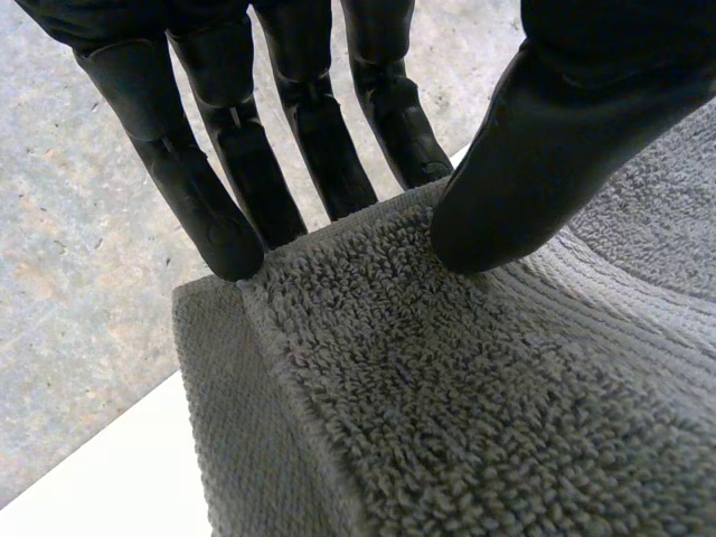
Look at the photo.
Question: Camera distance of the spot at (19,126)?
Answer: ~393 millimeters.

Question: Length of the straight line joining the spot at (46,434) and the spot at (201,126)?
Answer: ~340 millimeters.

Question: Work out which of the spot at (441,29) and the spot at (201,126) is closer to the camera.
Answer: The spot at (201,126).

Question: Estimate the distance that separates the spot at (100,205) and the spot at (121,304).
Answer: ~100 millimeters.

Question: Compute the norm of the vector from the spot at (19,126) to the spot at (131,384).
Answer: ~262 millimeters.

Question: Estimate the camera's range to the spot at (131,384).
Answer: ~446 millimeters.

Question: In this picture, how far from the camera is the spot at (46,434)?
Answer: ~414 millimeters.

